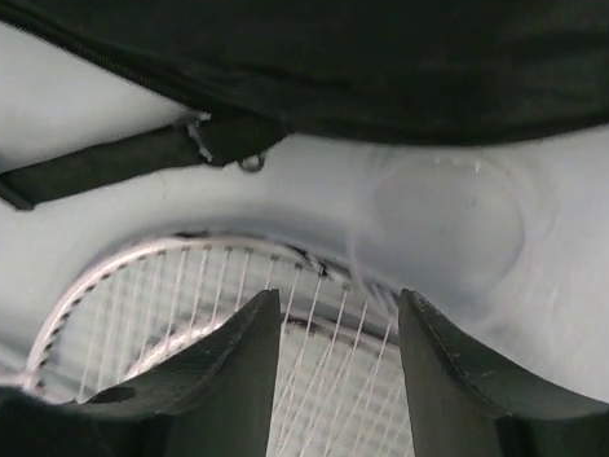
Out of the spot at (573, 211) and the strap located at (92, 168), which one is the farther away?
the strap located at (92, 168)

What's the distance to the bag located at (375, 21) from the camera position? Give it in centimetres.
Depth: 16.9 cm.

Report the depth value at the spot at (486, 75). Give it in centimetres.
About 16.0 cm.

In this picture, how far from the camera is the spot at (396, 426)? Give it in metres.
Estimated at 0.203 m.

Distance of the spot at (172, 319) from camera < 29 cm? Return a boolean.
true

